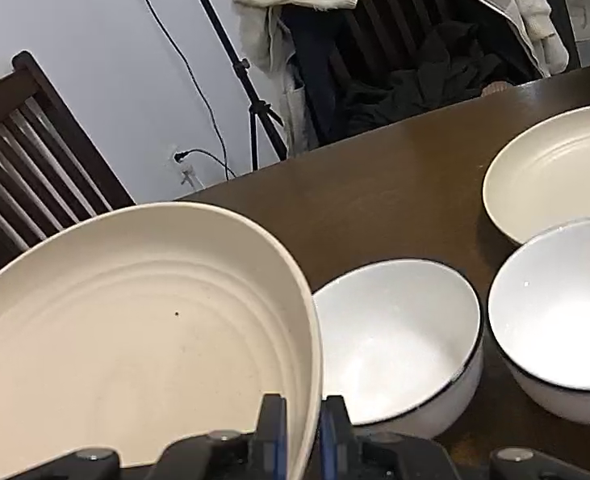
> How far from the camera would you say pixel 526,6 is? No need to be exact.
116 cm
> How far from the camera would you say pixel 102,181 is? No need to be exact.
122 cm
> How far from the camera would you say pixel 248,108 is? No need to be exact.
178 cm
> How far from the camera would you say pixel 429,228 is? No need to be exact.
46 cm
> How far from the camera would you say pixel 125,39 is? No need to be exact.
158 cm
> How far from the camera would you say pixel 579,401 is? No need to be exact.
23 cm
